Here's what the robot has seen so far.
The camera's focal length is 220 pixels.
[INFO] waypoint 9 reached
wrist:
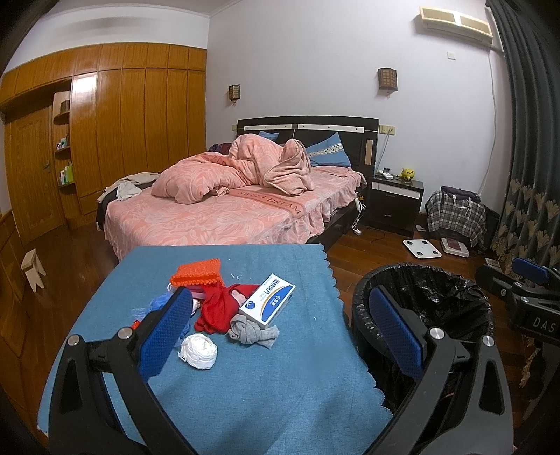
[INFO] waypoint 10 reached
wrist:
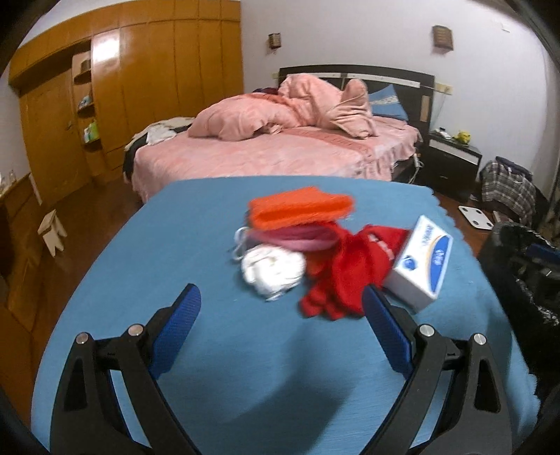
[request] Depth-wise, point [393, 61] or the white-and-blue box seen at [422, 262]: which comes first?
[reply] the white-and-blue box seen at [422, 262]
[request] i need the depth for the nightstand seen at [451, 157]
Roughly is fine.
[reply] 1251 mm
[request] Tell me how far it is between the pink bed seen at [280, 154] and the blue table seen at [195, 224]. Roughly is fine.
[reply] 496 mm
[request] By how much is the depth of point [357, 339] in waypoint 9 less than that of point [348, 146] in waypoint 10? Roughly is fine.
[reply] 519 mm
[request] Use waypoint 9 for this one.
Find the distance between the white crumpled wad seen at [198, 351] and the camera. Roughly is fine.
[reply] 261 mm
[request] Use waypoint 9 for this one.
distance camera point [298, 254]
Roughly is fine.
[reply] 575 mm
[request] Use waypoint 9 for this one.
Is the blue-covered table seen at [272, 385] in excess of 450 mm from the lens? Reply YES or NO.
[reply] NO
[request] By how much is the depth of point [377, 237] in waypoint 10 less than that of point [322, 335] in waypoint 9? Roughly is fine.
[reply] 120 mm
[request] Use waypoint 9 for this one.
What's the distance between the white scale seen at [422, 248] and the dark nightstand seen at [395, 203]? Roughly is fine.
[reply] 455 mm
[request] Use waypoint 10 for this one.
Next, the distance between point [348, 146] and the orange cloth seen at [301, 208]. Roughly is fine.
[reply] 791 mm
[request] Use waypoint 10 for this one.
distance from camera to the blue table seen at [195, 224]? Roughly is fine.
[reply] 310 mm
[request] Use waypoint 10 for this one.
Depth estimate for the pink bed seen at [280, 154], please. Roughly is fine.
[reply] 717 mm
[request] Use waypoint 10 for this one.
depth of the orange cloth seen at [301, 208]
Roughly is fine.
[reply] 185 mm
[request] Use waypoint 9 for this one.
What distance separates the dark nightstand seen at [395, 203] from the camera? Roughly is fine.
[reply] 1700 mm
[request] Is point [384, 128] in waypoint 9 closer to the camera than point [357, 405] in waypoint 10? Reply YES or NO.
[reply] NO
